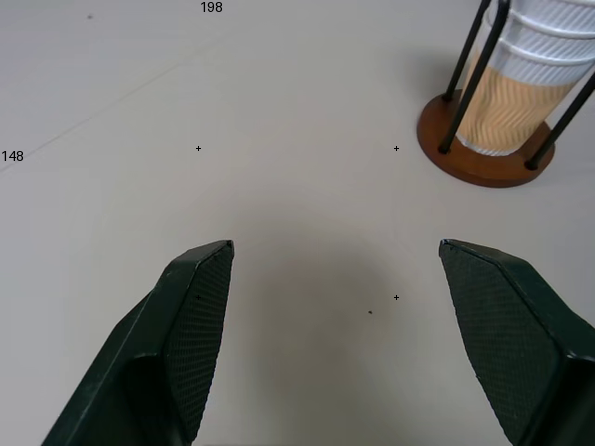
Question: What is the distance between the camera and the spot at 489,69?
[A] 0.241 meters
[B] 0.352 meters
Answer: A

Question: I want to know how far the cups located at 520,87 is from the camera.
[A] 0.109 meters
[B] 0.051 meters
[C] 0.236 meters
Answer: C

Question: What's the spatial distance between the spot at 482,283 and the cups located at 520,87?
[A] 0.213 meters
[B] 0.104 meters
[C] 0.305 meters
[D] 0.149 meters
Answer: A

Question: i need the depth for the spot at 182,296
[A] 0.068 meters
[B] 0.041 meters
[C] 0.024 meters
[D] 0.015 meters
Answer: A

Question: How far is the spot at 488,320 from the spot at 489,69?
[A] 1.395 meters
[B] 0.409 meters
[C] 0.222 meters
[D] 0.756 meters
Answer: C

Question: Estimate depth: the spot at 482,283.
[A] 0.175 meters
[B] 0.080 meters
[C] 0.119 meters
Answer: B

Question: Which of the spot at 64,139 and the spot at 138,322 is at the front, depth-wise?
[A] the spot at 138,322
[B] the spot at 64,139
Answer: A

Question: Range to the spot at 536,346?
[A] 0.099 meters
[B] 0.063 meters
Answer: B

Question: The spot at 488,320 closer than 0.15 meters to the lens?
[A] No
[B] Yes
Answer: B

